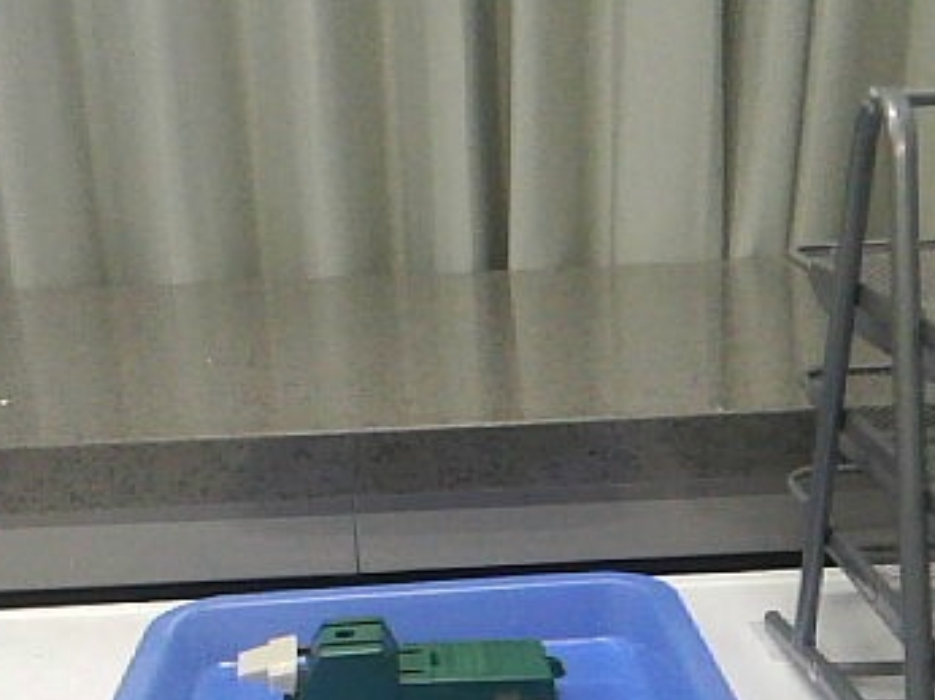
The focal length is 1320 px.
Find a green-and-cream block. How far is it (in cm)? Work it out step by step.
Position in the image: (417, 687)
Edge pixels: (285, 690), (560, 667)
Span in pixels = √((560 - 285)² + (690 - 667)²) = 276 px
True span ≈ 12.0 cm
Depth = focal length · true span / span in pixels = 1320 · 12.0 / 276 = 57.4 cm
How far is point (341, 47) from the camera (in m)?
1.270
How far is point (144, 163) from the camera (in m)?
1.311
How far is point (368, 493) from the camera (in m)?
0.757
